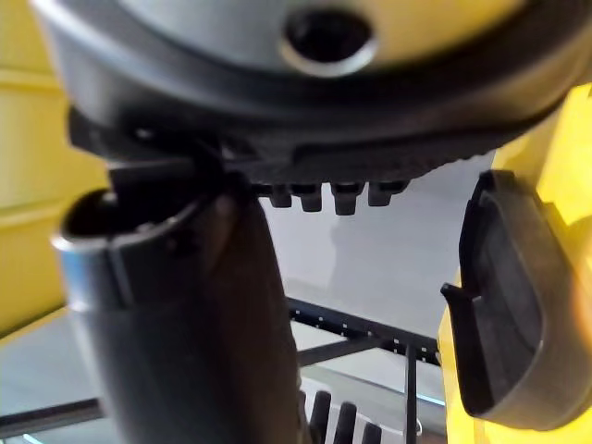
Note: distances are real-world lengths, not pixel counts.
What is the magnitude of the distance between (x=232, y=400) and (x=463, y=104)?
7.2 cm

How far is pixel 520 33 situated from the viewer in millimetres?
46

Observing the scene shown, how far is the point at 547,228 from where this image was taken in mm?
192

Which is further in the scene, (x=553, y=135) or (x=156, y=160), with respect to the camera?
(x=553, y=135)

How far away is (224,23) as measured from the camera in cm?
4.3

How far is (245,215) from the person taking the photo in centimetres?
6.1

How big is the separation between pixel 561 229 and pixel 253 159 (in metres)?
0.222

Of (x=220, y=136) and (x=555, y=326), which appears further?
(x=555, y=326)

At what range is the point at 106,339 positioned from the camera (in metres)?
0.047

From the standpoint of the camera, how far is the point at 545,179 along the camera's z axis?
0.220 meters

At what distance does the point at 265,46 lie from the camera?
4.4 cm

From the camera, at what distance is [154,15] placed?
43mm

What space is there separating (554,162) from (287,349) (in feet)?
0.834

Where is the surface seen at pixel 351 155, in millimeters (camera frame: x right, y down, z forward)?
(11, -16, 64)

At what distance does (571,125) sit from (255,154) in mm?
256

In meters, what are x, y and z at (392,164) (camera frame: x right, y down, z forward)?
(0.022, -0.015, 0.068)

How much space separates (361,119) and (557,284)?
173mm

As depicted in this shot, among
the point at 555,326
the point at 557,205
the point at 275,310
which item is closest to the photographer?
the point at 275,310

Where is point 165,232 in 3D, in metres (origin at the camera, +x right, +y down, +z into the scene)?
(-0.022, 0.001, 0.045)

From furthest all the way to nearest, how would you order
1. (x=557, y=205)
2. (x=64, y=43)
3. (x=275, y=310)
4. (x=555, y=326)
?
(x=557, y=205), (x=555, y=326), (x=275, y=310), (x=64, y=43)

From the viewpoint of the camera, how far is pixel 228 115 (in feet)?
0.165

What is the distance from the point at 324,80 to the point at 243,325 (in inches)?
1.93
